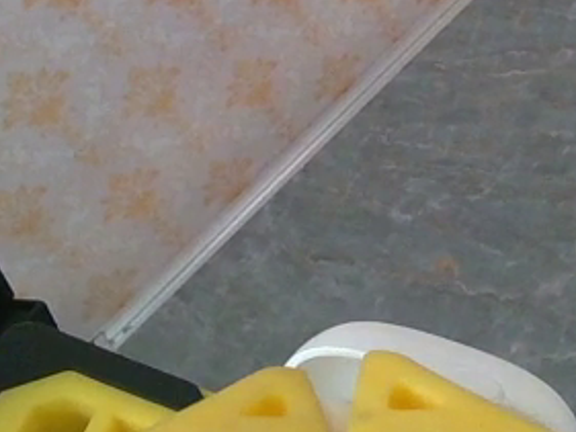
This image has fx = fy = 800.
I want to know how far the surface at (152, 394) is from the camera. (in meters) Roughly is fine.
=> 0.15 m
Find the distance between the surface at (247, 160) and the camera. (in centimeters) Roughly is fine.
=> 74 cm
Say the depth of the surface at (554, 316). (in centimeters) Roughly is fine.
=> 48 cm
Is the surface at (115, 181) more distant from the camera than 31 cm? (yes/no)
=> yes
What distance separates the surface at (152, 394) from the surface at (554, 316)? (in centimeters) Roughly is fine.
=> 38 cm
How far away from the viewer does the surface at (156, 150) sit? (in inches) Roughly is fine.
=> 27 in
